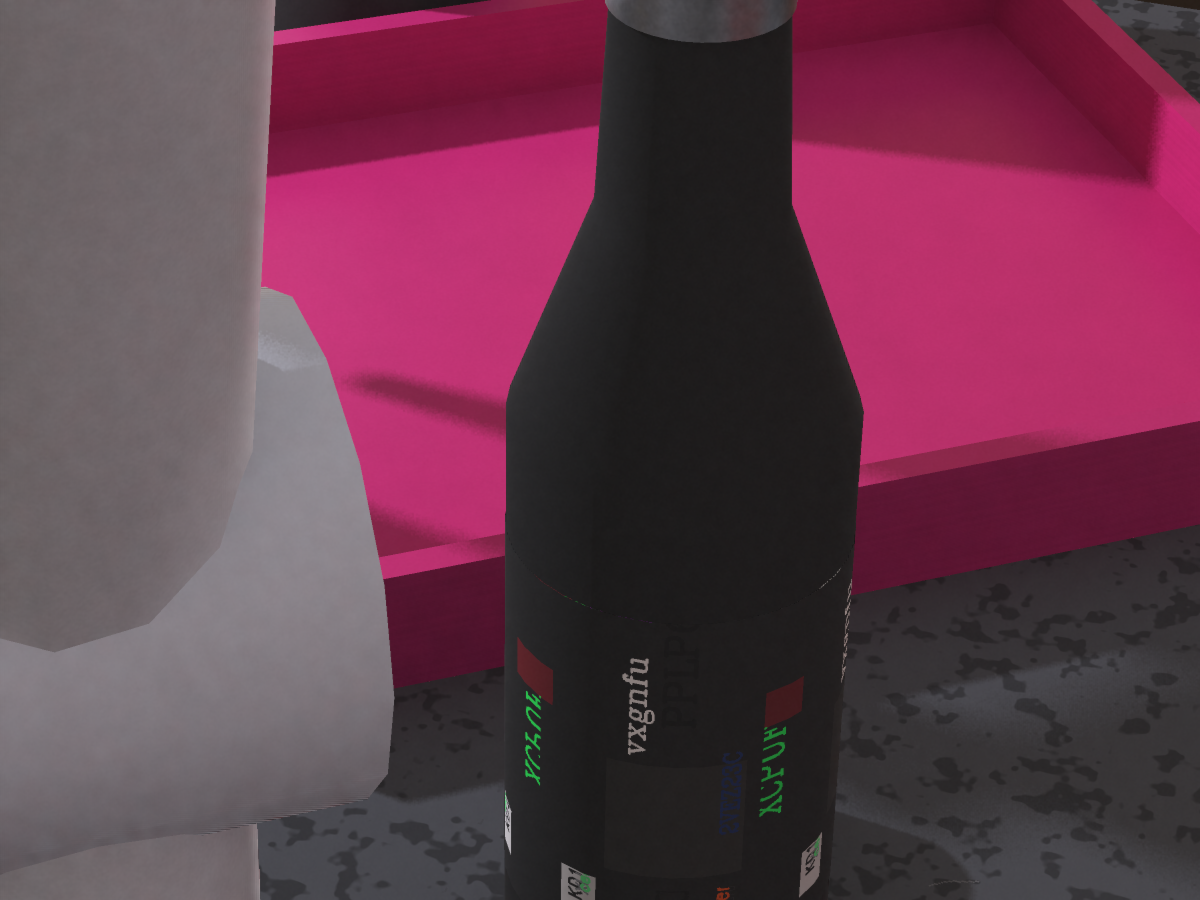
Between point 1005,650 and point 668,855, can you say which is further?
point 1005,650

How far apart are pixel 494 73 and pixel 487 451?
17.4 cm

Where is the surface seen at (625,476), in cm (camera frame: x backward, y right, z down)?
(-54.7, 0.4, 0.4)

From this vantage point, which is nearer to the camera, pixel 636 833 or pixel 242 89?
pixel 242 89

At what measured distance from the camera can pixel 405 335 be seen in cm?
84.1

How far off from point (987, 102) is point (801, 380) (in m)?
0.414

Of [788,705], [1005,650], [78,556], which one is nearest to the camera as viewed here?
[78,556]

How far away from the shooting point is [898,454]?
0.802 metres

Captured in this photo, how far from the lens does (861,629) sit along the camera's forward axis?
750mm

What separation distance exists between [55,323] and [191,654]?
6.6 cm

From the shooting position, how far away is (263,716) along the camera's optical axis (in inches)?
17.51

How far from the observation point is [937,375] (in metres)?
0.831

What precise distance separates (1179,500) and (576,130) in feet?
0.744

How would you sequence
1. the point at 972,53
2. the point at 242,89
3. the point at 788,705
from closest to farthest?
the point at 242,89
the point at 788,705
the point at 972,53

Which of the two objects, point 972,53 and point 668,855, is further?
point 972,53

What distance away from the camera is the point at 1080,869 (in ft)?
2.249

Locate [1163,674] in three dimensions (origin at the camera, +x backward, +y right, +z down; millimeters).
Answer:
(-739, 122, 49)

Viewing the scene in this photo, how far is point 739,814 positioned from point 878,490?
0.174 meters

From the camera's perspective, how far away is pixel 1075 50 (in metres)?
0.939

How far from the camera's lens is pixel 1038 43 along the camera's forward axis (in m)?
0.961

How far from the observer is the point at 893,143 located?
92.7 cm

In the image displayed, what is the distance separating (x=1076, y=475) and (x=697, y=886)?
20.7 cm

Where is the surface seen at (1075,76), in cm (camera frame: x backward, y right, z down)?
(-94.2, 13.1, -10.3)
